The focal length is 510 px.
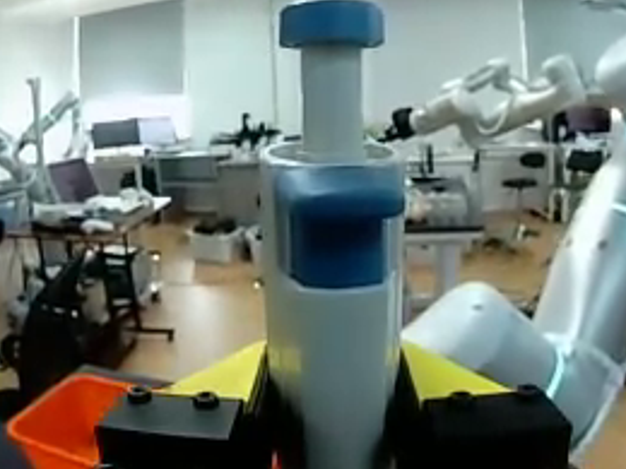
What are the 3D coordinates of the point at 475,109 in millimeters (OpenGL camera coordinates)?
(533, 400, -1578)

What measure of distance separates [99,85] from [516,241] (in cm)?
477.8

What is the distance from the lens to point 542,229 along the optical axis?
4.174 metres

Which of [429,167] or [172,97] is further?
[172,97]

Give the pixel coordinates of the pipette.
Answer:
(333, 277)

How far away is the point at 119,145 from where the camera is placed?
5.420m

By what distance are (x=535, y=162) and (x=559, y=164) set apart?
22.7 cm

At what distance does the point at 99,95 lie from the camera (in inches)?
215.55

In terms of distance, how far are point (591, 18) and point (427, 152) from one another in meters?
3.292

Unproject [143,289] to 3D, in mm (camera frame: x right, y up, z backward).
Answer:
(-1036, -361, -3020)

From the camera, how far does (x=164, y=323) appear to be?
9.127 ft

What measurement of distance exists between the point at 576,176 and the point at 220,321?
2810 mm

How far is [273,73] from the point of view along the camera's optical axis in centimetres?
508.7

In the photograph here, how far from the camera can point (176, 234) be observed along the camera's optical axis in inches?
186.82

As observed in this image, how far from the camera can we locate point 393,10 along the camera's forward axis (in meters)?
4.640

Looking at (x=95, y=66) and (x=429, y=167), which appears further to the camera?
(x=95, y=66)

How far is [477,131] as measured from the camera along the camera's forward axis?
162.1cm

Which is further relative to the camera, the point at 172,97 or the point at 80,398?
the point at 172,97
